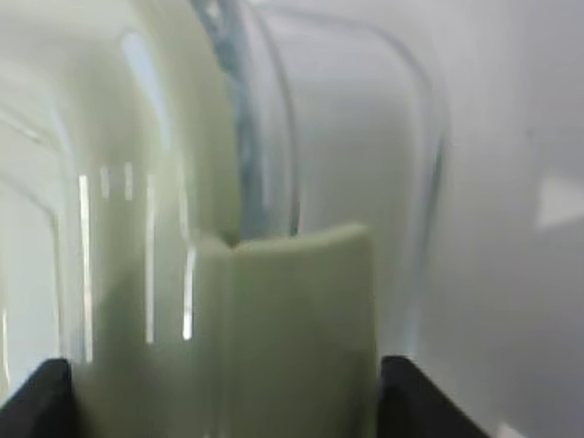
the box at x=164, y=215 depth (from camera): 3.5 in
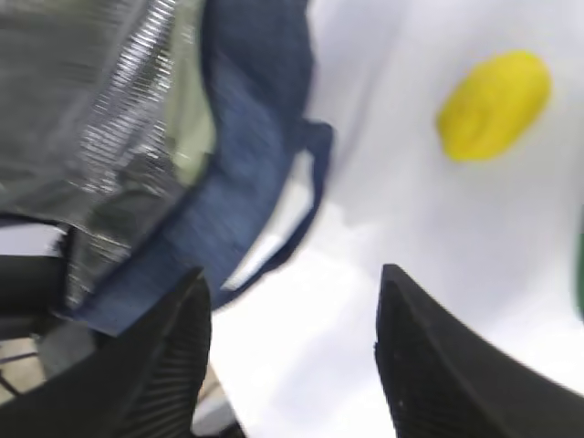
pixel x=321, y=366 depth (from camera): 13.5 in
